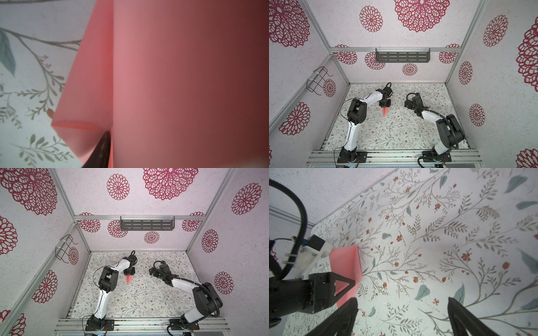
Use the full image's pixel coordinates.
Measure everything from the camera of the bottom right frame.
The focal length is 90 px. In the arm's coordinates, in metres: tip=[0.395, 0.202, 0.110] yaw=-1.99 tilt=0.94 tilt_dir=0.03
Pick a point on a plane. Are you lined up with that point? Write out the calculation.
Plane: pixel (346, 261)
Going straight down, the gripper lands at: (428, 295)
Error right in the picture ≈ -0.225 m
Error up in the picture ≈ 0.080 m
Picture right, in the arm's axes = (cos(yaw), sin(yaw)) = (cos(-1.99), sin(-1.99)) = (-0.407, -0.913)
Picture up, in the arm's axes = (-sin(yaw), cos(yaw)) = (0.913, -0.407)
Move = error right × picture right + error up × picture up = -0.225 × (-0.407, -0.913) + 0.080 × (0.913, -0.407) = (0.165, 0.173) m
Target = tip + move = (0.395, 0.202) + (0.165, 0.173) = (0.560, 0.375) m
Length of the move = √(0.165² + 0.173²) = 0.239 m
Lined up (within 0.02 m)? 0.239 ≥ 0.02, so no
